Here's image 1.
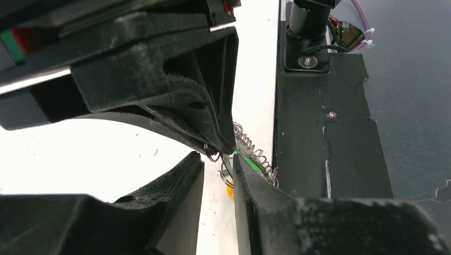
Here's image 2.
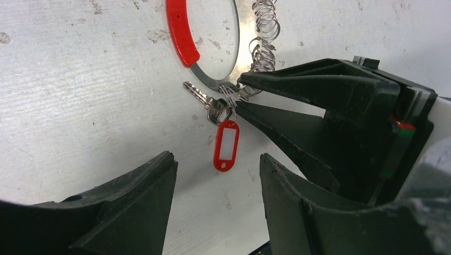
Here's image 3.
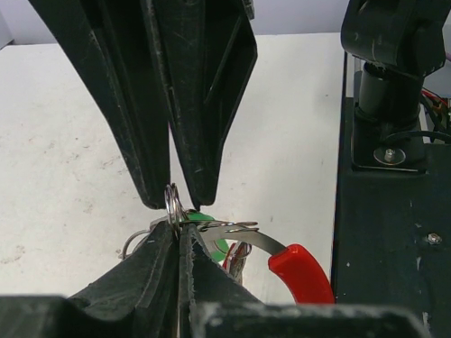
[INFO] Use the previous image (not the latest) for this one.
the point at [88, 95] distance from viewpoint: 169 millimetres
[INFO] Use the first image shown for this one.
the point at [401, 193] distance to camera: 260 millimetres
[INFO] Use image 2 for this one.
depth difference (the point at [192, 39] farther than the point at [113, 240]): 131 millimetres
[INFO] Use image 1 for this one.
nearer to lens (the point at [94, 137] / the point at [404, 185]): the point at [404, 185]
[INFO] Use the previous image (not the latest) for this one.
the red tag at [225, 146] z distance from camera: 219 millimetres
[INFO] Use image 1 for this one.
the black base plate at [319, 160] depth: 289 millimetres
